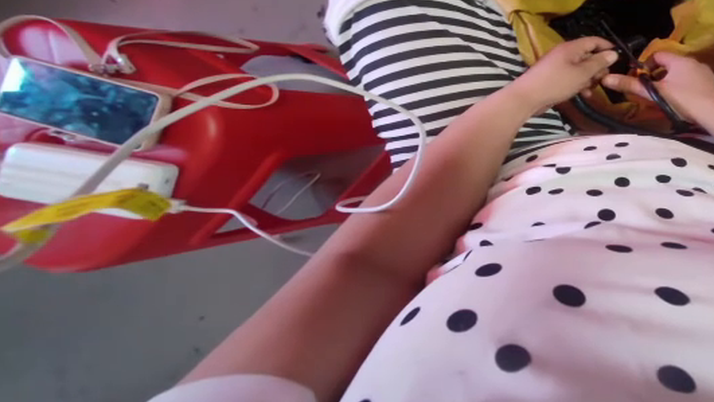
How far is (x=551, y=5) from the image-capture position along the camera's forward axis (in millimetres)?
583

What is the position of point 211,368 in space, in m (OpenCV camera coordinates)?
(-0.053, 0.093, 0.268)

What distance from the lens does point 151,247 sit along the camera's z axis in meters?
0.63

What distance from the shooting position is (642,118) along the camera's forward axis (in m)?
0.52

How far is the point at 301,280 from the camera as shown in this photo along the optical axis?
31.0cm

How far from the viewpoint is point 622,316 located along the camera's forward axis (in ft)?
0.51

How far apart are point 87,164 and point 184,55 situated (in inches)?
6.85

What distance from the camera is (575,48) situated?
0.35m

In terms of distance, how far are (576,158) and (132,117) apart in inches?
16.70

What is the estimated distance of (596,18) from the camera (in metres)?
0.62

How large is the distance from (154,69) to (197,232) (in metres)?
0.25

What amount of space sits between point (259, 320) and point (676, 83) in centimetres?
37.7

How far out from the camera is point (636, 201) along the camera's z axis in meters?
0.26

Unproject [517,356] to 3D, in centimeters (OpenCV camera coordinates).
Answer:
(5.4, 7.1, 16.0)

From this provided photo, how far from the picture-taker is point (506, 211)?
318mm

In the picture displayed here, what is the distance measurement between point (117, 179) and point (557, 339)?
0.47 meters

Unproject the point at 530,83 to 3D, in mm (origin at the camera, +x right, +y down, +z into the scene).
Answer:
(139, -133, 353)
